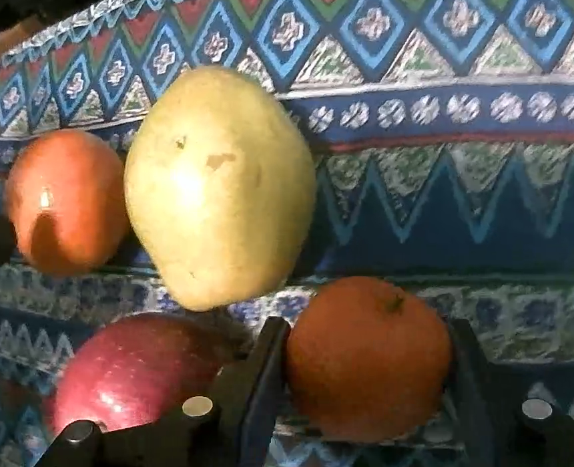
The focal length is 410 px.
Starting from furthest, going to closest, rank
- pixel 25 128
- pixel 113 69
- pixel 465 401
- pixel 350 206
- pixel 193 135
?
pixel 25 128 → pixel 113 69 → pixel 350 206 → pixel 193 135 → pixel 465 401

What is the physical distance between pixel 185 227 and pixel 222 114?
0.108 feet

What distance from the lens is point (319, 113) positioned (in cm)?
16.1

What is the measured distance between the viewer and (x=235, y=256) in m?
0.114

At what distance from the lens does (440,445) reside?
0.119m

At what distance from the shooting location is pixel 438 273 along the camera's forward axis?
0.133 meters

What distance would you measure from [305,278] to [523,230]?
8.1 centimetres

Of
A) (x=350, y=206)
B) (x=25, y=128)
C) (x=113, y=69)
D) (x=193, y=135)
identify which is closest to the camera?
(x=193, y=135)

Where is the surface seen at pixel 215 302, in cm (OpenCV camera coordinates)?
(-2.2, 2.1, 12.4)

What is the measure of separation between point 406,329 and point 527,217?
66 millimetres

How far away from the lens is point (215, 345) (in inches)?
5.00

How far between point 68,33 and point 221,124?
0.668ft

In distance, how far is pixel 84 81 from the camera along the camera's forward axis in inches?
8.57

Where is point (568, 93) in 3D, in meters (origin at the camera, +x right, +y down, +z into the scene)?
(0.104, -0.054, 0.123)

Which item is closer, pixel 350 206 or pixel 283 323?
pixel 283 323

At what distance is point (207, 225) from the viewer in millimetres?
110

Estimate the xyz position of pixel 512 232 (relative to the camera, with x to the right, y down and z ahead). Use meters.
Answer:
(0.077, 0.000, 0.126)

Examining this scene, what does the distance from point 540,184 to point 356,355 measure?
91 mm

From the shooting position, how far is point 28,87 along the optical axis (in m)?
0.236

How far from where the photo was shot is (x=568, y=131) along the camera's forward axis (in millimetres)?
122

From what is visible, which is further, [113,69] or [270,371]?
[113,69]

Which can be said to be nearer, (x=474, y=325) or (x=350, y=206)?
(x=474, y=325)

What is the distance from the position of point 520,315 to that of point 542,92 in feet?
0.278
